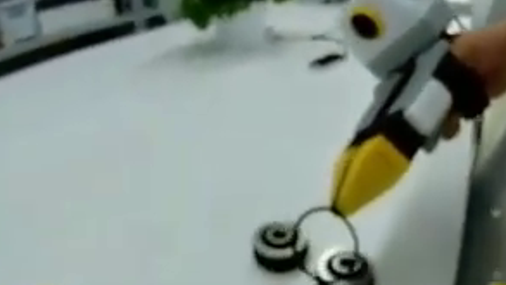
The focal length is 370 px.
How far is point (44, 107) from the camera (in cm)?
62.9
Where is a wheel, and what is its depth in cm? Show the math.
Location: (278, 242)
Opposite edges: (254, 247), (306, 247)
Size in the image = 306 − 254 = 52 px
Actual size ≈ 3.9 cm
Depth = focal length × actual size ÷ size in the image = 370 × 3.9 ÷ 52 = 27.8 cm
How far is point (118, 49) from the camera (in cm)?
110.4
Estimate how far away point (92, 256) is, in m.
0.279
